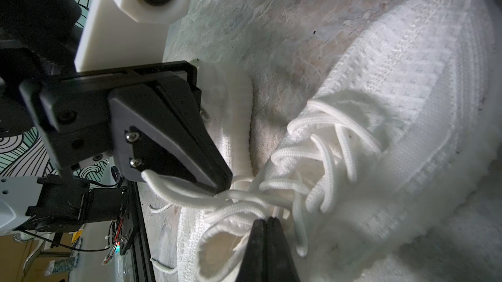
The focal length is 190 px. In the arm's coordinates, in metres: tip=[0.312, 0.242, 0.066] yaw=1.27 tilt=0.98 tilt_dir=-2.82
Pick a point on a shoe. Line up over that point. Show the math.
Shoe: pixel (384, 154)
Going straight down, the gripper lands at: (320, 212)
Error right in the picture ≈ 0.052 m
Error up in the picture ≈ 0.034 m
Picture right, in the arm's axes = (cos(yaw), sin(yaw)) = (cos(1.27), sin(1.27)) = (0.296, 0.955)
Picture up, in the arm's axes = (-sin(yaw), cos(yaw)) = (-0.955, 0.296)
Move = error right × picture right + error up × picture up = 0.052 × (0.296, 0.955) + 0.034 × (-0.955, 0.296) = (-0.017, 0.060) m
Goal = tip + move = (0.312, 0.242) + (-0.017, 0.060) = (0.295, 0.302) m
Distance to move = √((-0.017)² + 0.060²) = 0.062 m
Lined up already (within 0.02 m)? 0.062 ≥ 0.02, so no
